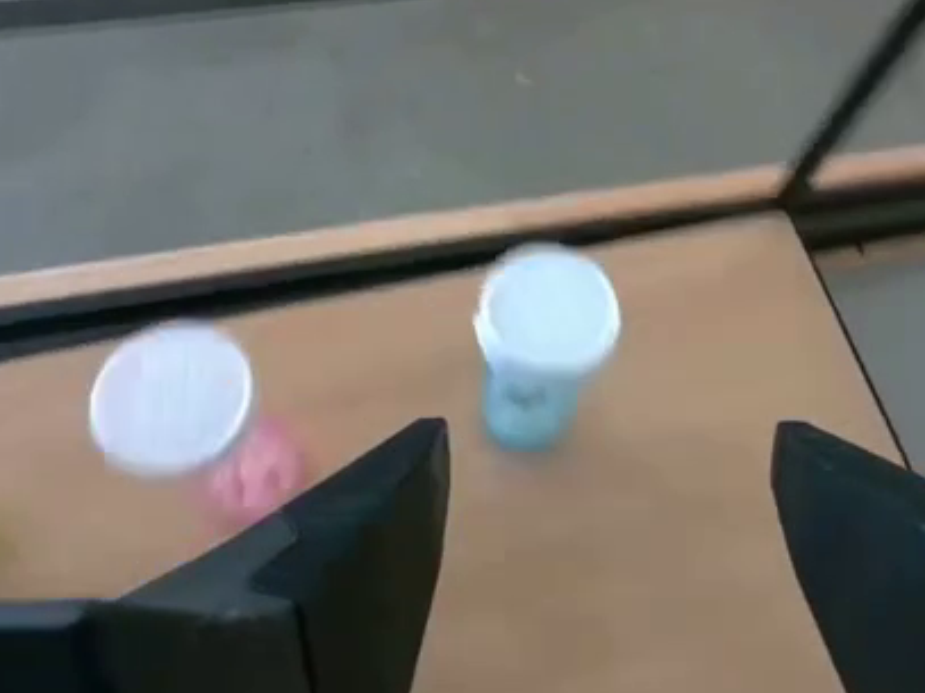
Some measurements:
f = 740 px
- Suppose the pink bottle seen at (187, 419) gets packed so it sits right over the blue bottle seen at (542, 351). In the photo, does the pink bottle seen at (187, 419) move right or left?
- Right
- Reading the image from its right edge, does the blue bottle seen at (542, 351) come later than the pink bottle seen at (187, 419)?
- No
